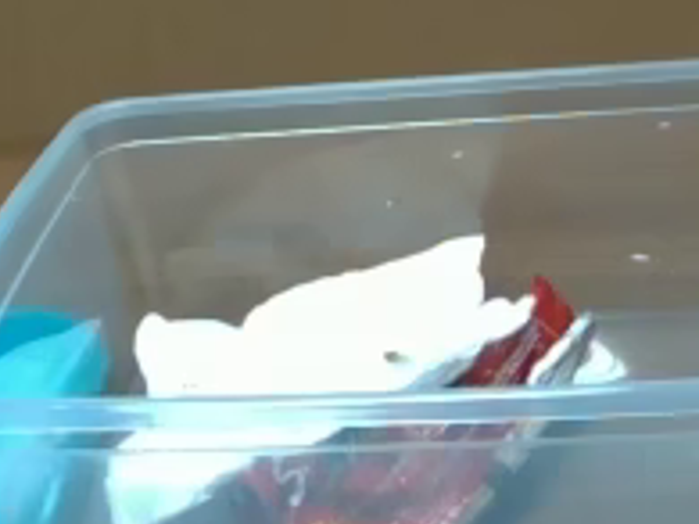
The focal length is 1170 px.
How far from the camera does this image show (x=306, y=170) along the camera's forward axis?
43.5 cm

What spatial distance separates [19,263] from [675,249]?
0.793 ft

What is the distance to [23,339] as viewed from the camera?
0.347m

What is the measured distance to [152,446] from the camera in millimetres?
283

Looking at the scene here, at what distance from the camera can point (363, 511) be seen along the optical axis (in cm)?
29.6

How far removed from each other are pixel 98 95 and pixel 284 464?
0.401 metres

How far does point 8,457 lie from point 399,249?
7.86 inches

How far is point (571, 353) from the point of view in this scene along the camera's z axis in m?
0.386

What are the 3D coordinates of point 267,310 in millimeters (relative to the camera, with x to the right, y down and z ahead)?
(-30, 17, 425)

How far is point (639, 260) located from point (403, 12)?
217 millimetres

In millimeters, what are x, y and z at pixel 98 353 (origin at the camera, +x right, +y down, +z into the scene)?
(-90, 32, 417)

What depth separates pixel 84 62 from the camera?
631 millimetres

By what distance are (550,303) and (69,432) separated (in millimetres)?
178

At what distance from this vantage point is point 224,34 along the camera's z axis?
2.022 feet

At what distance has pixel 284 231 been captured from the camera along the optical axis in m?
0.450

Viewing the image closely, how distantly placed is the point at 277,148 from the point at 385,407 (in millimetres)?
181

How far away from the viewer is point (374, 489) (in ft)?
0.954

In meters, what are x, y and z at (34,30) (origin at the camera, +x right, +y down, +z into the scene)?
(-0.173, -0.127, 0.623)
